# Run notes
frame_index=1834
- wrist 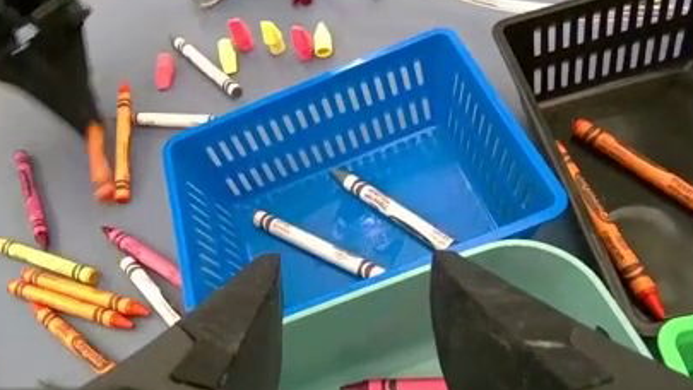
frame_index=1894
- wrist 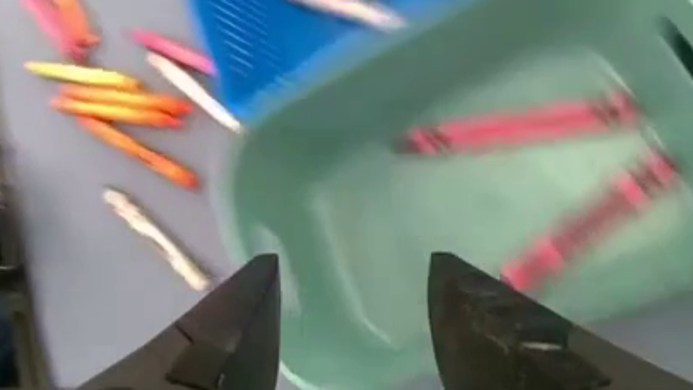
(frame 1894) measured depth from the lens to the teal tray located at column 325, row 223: 24.2 centimeters.
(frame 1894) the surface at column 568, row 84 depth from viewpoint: 21.7 centimeters.
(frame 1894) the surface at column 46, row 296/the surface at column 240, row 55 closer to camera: The surface at column 240, row 55.
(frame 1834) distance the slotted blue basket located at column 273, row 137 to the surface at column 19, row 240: 18.3 centimeters.
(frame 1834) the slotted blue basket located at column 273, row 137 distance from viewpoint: 28.2 centimeters.
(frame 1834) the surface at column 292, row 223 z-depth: 29.4 centimeters.
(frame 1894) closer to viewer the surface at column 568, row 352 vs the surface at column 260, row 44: The surface at column 568, row 352.
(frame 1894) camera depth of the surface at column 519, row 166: 21.9 centimeters.
